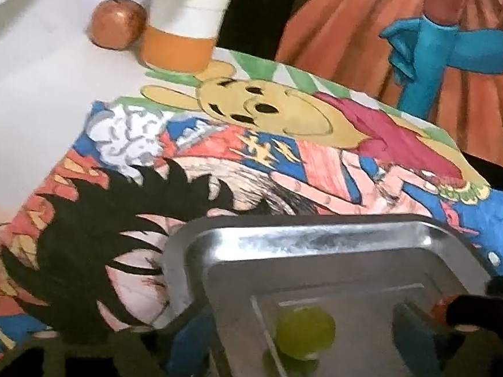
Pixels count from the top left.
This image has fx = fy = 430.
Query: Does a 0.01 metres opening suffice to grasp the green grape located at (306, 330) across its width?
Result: nope
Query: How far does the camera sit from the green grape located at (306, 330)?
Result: Close to 18.3 centimetres.
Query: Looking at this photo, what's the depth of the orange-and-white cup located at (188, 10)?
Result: Around 38.1 centimetres.
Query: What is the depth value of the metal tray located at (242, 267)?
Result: Maybe 22.4 centimetres.
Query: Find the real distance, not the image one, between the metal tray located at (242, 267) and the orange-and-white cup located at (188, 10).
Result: Around 28.7 centimetres, point to point.
